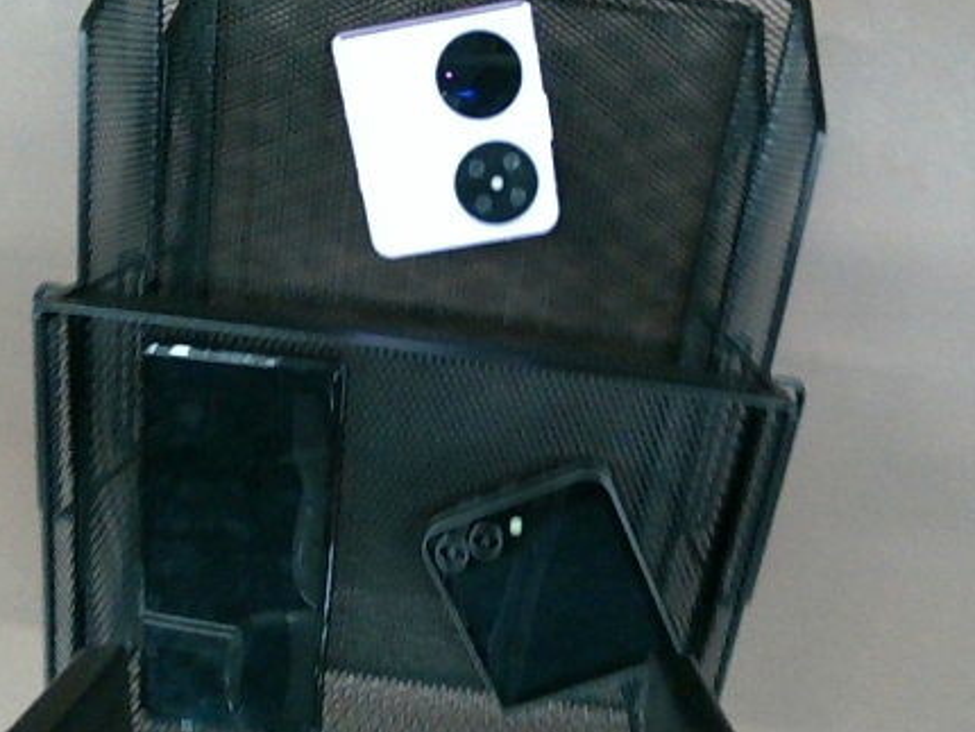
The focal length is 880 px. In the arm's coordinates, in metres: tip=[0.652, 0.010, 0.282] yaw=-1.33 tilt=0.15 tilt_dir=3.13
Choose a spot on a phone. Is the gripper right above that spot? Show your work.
Phone: at (536, 567)
Where the gripper would land: (447, 332)
Error right in the picture: about 0.036 m
Error up in the picture: about -0.054 m
Picture right, in the arm's axes = (cos(yaw), sin(yaw)) = (cos(-1.33), sin(-1.33)) = (0.238, -0.971)
Picture up, in the arm's axes = (-sin(yaw), cos(yaw)) = (0.971, 0.238)
Move = error right * picture right + error up * picture up = 0.036 * (0.238, -0.971) + (-0.054) * (0.971, 0.238) = (-0.044, -0.048) m
Goal = tip + move = (0.652, 0.010) + (-0.044, -0.048) = (0.608, -0.038) m
Distance to move = sqrt((-0.044)^2 + (-0.048)^2) = 0.065 m
Lined up (within 0.02 m)? 0.065 >= 0.02, so no
